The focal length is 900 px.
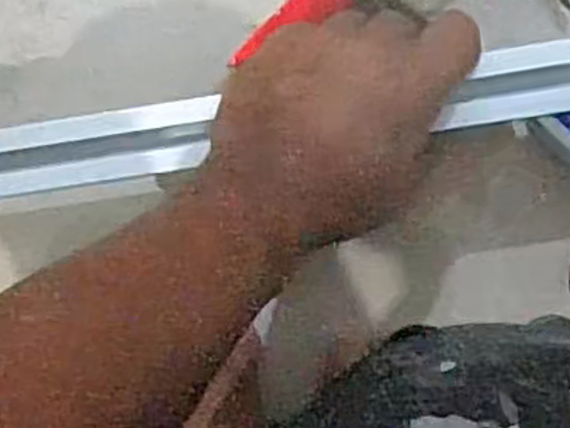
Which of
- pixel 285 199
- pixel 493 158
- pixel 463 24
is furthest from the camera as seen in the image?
pixel 493 158

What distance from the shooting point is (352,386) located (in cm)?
26.5

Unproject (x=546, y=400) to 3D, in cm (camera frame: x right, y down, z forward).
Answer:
(8.0, 5.7, 27.5)

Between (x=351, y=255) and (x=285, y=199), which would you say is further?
(x=351, y=255)

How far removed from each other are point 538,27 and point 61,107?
11.99 inches

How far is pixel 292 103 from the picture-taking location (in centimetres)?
39.3

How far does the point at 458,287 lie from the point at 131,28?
10.39 inches

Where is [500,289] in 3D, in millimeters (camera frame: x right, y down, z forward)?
(137, 48, 575)

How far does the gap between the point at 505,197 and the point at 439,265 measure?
0.059 metres

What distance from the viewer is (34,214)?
583 mm

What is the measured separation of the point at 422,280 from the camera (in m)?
0.572

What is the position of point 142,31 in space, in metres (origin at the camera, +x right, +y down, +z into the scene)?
(-0.090, -0.115, 0.568)

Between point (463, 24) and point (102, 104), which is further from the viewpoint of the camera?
point (102, 104)

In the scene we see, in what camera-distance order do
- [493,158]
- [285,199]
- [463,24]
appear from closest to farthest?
[285,199] < [463,24] < [493,158]

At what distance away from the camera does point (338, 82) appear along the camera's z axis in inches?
15.70

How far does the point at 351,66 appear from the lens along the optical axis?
1.319ft

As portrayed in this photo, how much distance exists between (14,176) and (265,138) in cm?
15.4

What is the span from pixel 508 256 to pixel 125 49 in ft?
0.905

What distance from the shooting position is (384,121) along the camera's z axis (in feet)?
1.303

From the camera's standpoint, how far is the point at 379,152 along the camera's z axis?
396mm

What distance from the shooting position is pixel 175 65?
0.563 meters

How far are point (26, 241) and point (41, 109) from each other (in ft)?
0.286

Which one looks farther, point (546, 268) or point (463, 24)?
point (546, 268)
